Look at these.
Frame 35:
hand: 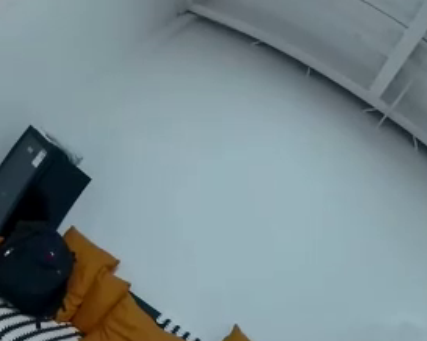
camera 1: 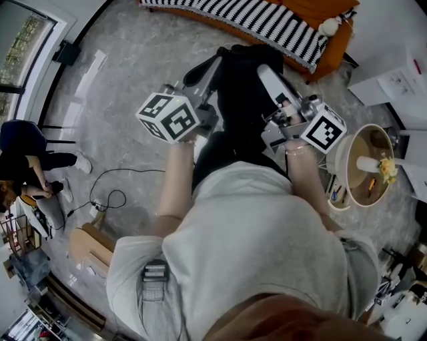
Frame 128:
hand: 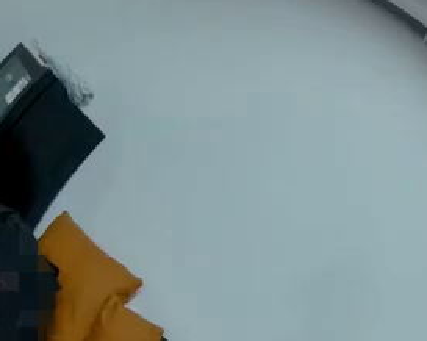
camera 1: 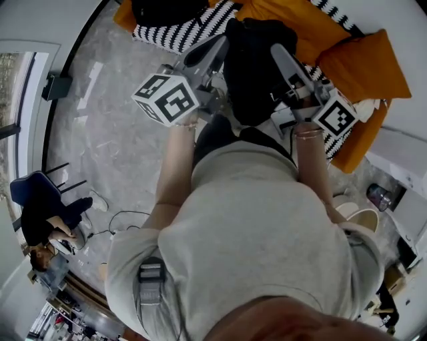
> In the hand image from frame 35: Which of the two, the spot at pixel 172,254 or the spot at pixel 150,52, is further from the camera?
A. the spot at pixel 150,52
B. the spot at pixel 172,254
A. the spot at pixel 150,52
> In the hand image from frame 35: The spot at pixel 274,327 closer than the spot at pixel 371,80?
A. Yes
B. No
A. Yes
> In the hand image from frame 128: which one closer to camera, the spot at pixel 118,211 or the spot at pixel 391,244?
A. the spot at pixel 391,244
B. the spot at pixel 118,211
A. the spot at pixel 391,244
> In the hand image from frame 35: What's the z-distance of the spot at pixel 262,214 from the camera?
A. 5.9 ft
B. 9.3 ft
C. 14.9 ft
A. 5.9 ft
